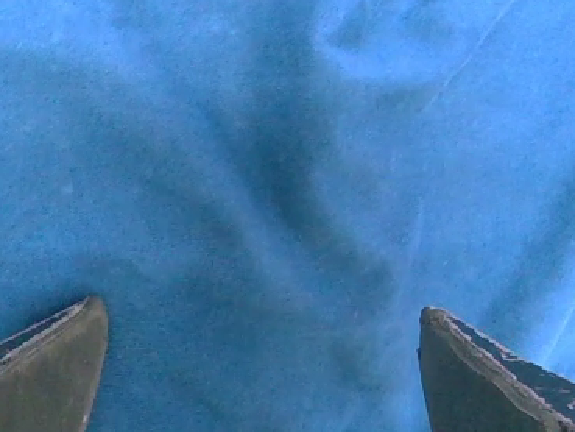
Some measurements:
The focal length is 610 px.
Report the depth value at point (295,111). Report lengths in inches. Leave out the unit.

6.4

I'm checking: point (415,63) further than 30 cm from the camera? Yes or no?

no

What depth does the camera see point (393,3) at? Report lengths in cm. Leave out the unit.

17.2

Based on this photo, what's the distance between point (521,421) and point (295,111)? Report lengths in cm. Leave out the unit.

10.2

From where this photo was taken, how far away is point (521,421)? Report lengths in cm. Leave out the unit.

8.4

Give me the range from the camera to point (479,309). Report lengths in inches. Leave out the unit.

7.8

